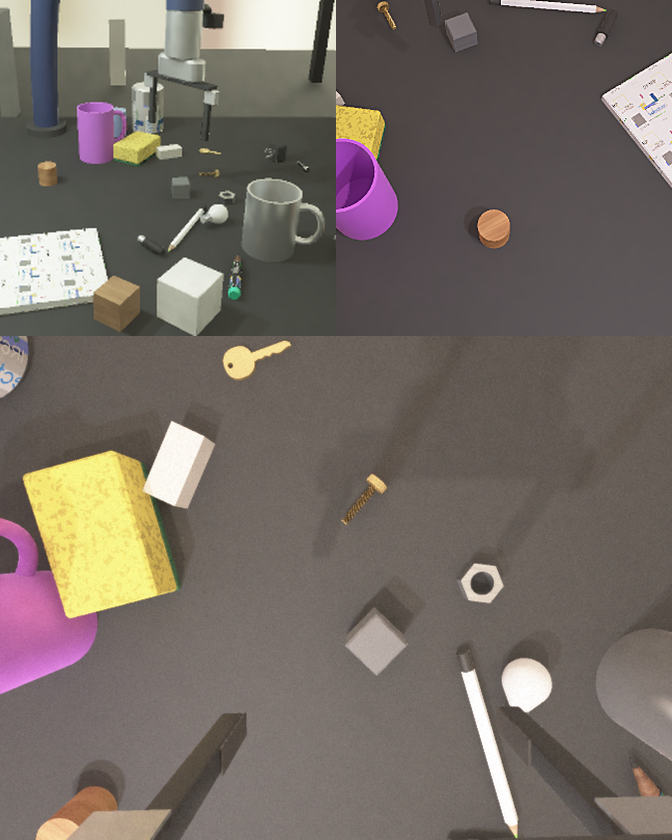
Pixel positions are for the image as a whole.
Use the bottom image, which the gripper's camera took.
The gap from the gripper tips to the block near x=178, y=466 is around 205 millimeters.
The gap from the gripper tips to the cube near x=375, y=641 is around 94 millimeters.
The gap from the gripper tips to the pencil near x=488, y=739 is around 159 millimeters.
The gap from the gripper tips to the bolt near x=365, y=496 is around 156 millimeters.
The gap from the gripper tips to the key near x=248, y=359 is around 247 millimeters.
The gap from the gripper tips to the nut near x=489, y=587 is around 151 millimeters.
